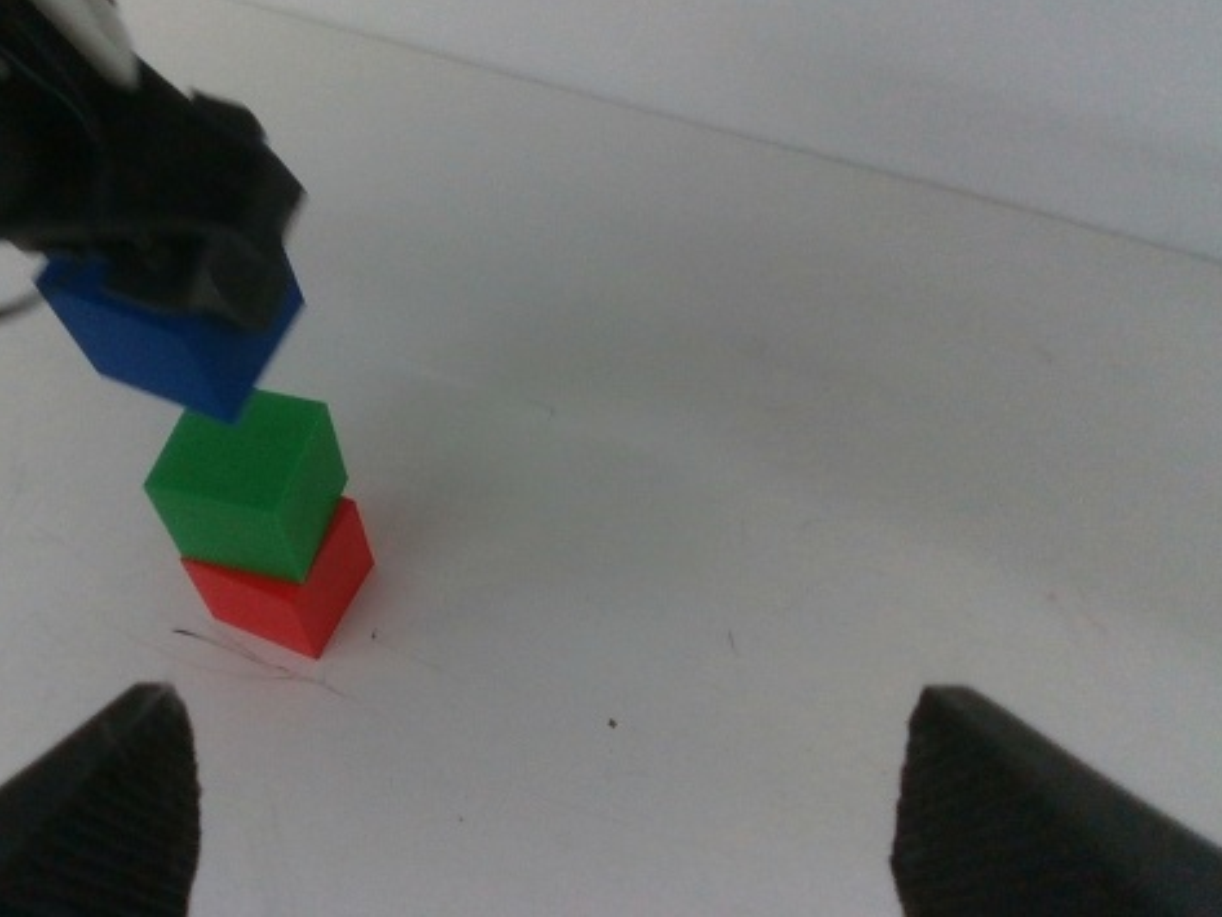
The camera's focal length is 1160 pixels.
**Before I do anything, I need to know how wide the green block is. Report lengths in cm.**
approx. 6.8 centimeters

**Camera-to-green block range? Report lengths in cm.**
approx. 40.4 centimeters

